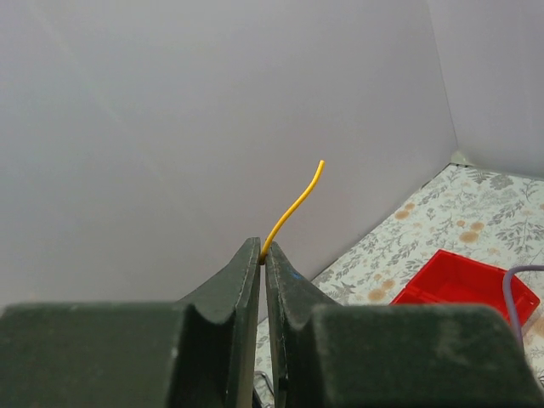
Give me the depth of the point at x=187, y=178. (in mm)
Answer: 705
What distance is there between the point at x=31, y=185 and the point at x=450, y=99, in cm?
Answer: 108.0
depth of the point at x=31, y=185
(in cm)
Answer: 59.1
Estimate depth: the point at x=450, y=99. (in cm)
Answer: 97.6
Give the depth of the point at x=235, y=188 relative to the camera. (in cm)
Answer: 75.8
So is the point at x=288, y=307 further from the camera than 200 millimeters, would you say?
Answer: Nope.
